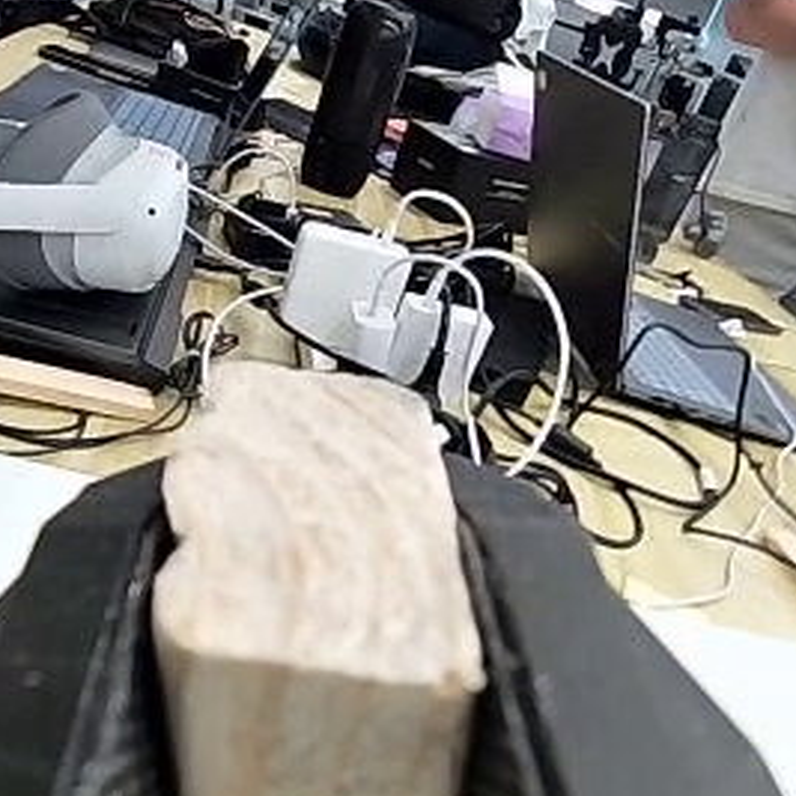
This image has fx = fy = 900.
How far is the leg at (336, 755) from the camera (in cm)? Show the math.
Actual span: about 2.1 cm
Endpoints: (177, 755), (463, 755)
Span in the image = 463 - 177 = 286 px
Depth = focal length * actual span / span in the image = 900 * 2.1 / 286 = 6.6 cm
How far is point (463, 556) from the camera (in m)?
0.07
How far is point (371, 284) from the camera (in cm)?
57.1
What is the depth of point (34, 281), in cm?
56.7
